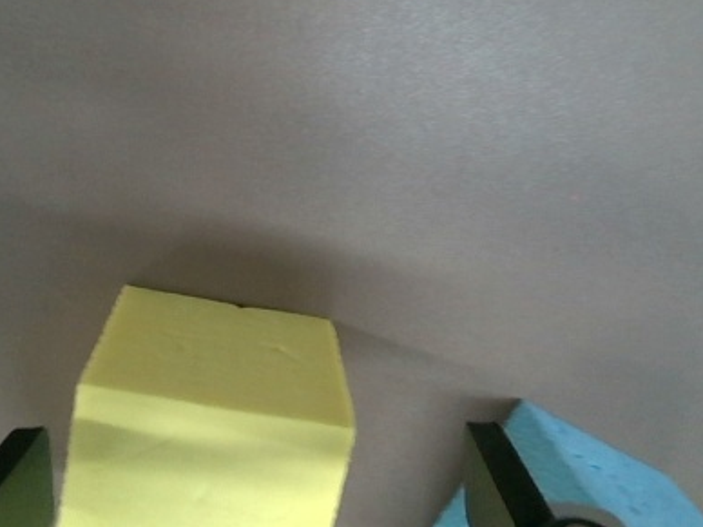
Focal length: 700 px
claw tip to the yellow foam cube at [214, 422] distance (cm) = 1.7
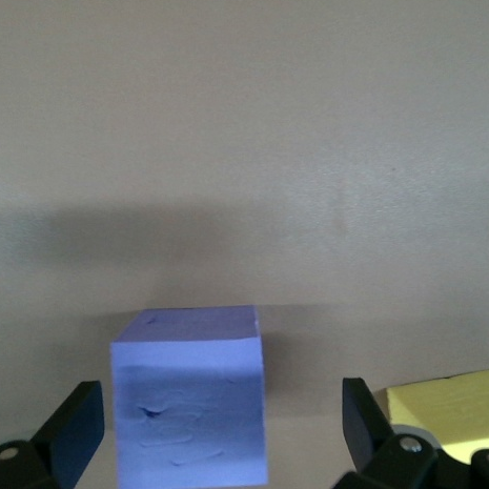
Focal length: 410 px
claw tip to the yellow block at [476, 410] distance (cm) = 12.3
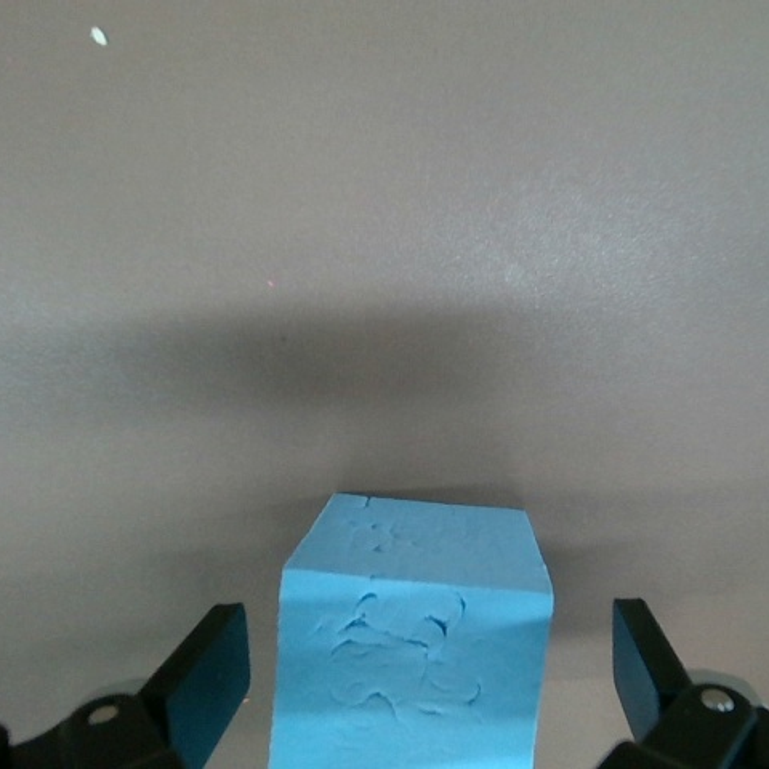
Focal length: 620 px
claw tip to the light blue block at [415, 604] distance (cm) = 2.8
